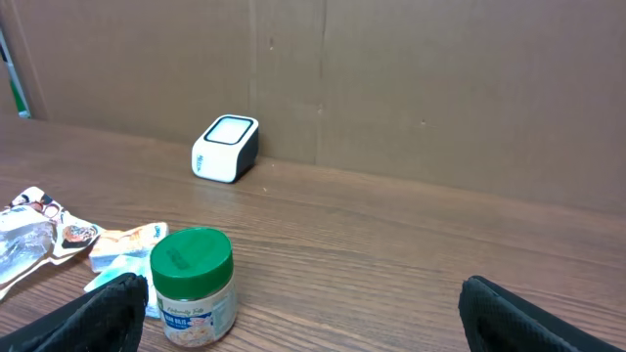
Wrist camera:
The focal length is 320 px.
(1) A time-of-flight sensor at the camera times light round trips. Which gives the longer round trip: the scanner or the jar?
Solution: the scanner
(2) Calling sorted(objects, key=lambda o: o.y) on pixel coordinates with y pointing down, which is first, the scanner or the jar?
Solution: the scanner
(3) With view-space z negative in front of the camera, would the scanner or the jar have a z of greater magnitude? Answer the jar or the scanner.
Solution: the scanner
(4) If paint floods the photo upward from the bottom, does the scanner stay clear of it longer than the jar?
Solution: yes
